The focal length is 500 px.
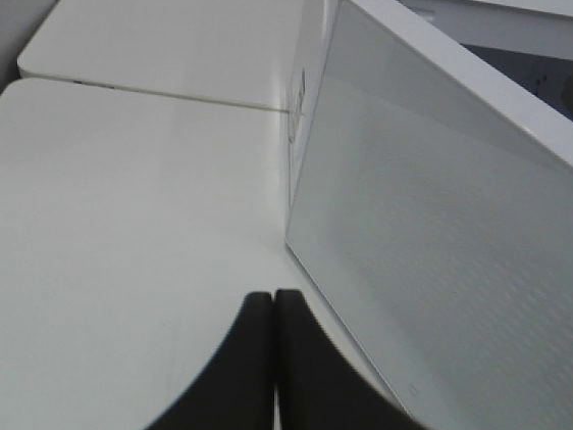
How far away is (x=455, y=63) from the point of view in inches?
8.84

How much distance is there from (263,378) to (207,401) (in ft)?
0.037

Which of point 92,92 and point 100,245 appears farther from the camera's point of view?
point 92,92

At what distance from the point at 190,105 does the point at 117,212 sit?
16.1 cm

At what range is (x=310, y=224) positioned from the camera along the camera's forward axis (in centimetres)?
38.1

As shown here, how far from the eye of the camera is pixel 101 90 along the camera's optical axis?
557mm

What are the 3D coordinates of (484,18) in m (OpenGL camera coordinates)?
(0.102, 0.101, -0.262)

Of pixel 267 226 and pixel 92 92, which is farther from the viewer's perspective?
pixel 92 92

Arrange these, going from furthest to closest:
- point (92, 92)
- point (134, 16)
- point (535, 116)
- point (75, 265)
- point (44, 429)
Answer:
1. point (134, 16)
2. point (92, 92)
3. point (75, 265)
4. point (44, 429)
5. point (535, 116)

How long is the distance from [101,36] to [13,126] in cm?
17.8

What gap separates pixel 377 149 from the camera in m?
0.282

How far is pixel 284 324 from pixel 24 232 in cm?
39.9

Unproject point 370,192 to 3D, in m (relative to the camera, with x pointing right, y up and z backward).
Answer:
(0.051, 0.014, -0.305)

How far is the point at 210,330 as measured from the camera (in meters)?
0.382

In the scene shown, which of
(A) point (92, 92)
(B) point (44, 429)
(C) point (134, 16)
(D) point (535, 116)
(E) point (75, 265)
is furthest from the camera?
(C) point (134, 16)

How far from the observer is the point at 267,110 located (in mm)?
551

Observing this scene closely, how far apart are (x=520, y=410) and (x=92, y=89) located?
0.506 m

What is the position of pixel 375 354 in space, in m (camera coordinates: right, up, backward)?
(0.064, -0.100, -0.366)

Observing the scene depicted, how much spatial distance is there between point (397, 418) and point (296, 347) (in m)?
0.025

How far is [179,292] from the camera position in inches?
15.86

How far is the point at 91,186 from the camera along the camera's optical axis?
0.468 m

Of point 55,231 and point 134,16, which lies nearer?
point 55,231

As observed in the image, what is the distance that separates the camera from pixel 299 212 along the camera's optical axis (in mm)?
389
